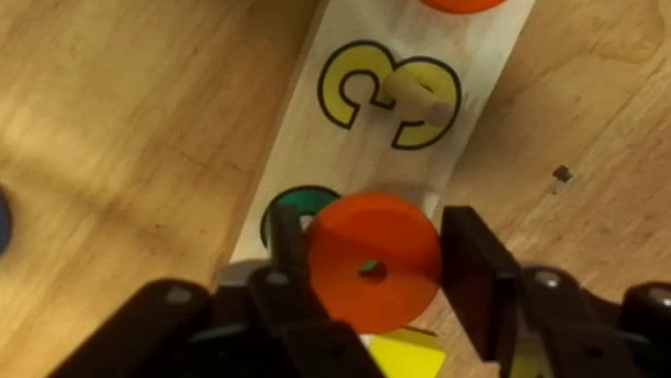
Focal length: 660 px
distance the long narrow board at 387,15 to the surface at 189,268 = 98 mm
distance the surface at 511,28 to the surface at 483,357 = 93 mm
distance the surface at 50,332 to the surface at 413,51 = 143 mm
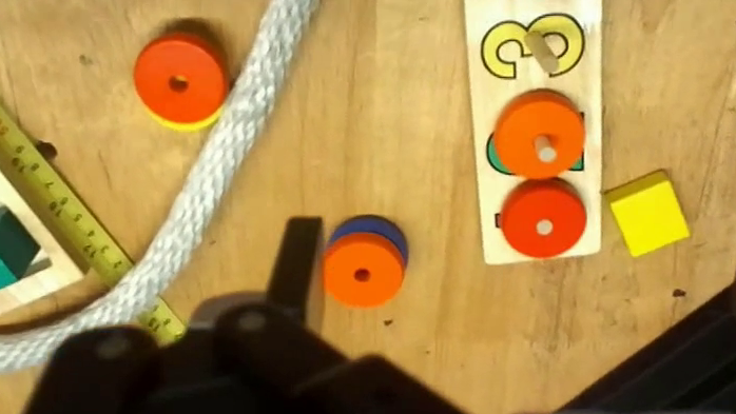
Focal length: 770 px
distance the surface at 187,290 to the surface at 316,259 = 253 mm
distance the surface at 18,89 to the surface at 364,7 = 150 mm
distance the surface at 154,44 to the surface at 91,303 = 151 mm
